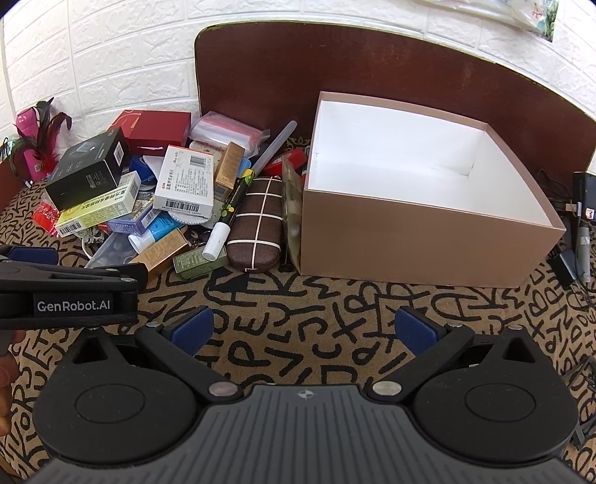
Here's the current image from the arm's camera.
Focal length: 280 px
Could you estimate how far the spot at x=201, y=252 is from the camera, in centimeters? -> ~29.6 centimeters
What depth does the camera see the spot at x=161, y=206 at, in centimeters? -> ~26.6 centimeters
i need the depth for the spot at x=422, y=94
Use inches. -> ~15.0 inches
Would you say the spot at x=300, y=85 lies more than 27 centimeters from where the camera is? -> yes
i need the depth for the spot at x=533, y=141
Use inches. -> ~15.2 inches
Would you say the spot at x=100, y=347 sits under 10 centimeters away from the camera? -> yes
